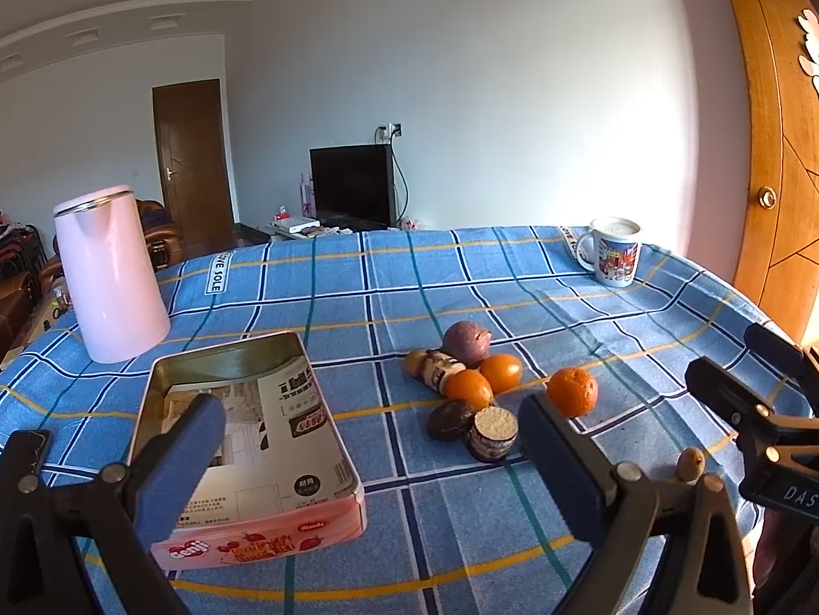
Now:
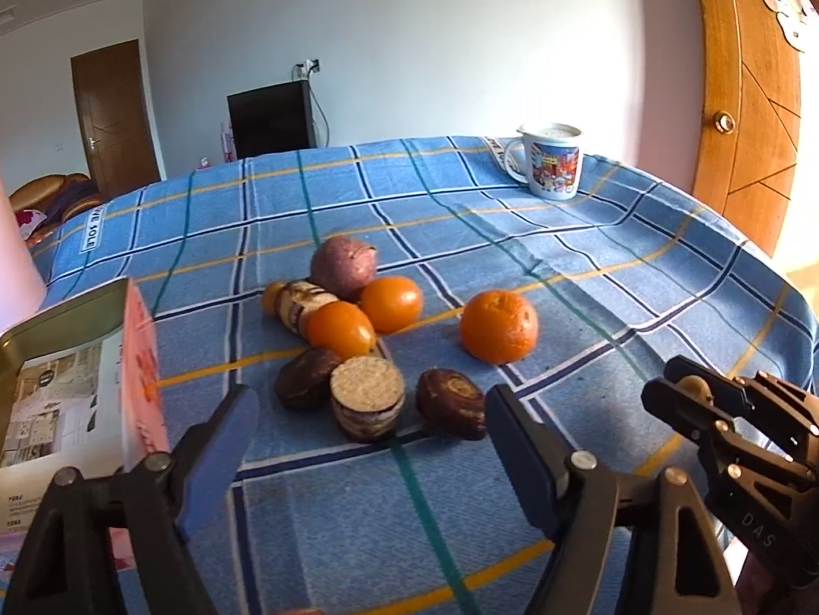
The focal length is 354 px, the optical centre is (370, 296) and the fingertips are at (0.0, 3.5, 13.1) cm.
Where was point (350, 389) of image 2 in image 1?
[486, 426]
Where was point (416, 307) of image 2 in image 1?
[517, 376]
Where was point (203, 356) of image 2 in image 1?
[360, 400]
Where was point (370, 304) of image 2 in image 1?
[488, 372]
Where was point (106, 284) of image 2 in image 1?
[273, 335]
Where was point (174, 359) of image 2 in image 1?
[334, 401]
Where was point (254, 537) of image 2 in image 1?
[420, 520]
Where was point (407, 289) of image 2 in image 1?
[513, 363]
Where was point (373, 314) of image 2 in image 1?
[490, 379]
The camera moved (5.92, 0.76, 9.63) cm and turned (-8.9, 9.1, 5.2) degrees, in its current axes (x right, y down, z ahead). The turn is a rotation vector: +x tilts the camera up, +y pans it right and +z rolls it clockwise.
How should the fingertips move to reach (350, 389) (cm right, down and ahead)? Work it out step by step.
Same point in image 1: (486, 426)
Lens distortion: too large to triangulate
Depth by eye ≈ 15.3 cm
Right of the camera = (x − centre x) × depth / focal length = (350 − 370) × 15.3 / 354 = -0.9 cm
Down from the camera = (y − centre y) × depth / focal length = (389 − 296) × 15.3 / 354 = 4.0 cm
From the fingertips = (right, down, depth) − fingertips = (-0.9, 4.0, 15.3) − (0.0, 3.5, 13.1) = (-0.9, 0.5, 2.2) cm
Between the fingers? no
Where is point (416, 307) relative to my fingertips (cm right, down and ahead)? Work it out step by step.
Same point in image 1: (517, 376)
Lens distortion: too large to triangulate
Depth by eye ≈ 22.2 cm
Right of the camera = (x − centre x) × depth / focal length = (416 − 370) × 22.2 / 354 = 2.9 cm
Down from the camera = (y − centre y) × depth / focal length = (307 − 296) × 22.2 / 354 = 0.7 cm
From the fingertips = (right, down, depth) − fingertips = (2.9, 0.7, 22.2) − (0.0, 3.5, 13.1) = (2.9, -2.8, 9.1) cm
Between the fingers? no
